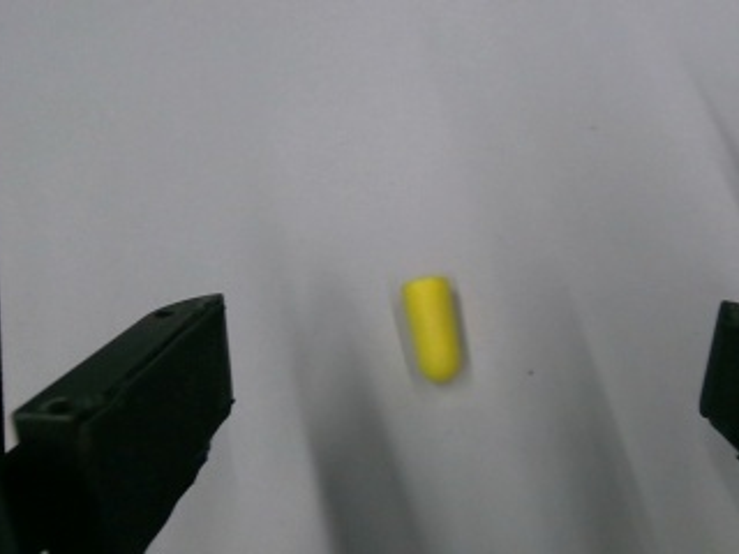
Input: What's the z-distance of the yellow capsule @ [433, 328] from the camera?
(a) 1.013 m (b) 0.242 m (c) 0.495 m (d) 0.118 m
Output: d
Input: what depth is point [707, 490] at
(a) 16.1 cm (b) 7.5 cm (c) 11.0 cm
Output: c
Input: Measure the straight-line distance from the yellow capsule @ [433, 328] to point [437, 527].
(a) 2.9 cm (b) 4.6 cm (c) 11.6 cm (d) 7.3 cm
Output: b
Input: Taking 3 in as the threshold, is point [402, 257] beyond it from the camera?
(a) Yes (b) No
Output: a
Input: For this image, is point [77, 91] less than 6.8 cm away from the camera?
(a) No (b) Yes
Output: a
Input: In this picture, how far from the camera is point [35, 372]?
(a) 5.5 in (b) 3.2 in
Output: a
